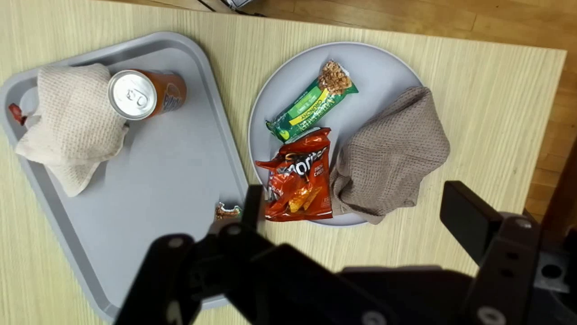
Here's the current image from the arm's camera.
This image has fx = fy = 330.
What's the biggest dimension of the brown cloth located at (x=392, y=148), in centimeters? Use a full sentence.
=> The estimate for the length of the brown cloth located at (x=392, y=148) is 19.6 cm.
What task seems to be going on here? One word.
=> Sorting
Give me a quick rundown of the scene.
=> A light wood table holds a grey tray on the left and a round grey plate to its right, with snacks, cloths and an orange can spread across them. Dark gripper parts cover much of the bottom edge, and a wooden floor shows beyond the table.
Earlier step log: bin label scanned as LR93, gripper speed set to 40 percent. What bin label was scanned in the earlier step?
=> The bin label was scanned as LR93.
